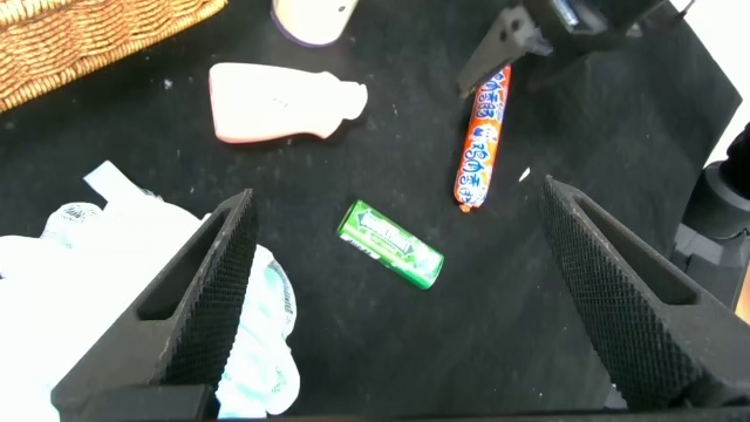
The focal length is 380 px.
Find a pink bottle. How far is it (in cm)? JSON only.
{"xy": [274, 103], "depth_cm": 25.9}
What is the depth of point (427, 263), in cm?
28.3
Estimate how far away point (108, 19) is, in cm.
22.2
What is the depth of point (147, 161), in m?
0.243
